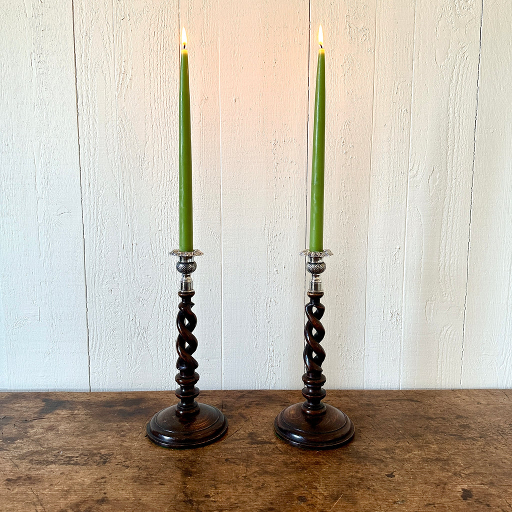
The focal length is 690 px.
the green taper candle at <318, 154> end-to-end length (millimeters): 308
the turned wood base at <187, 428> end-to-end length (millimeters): 111
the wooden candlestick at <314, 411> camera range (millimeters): 973
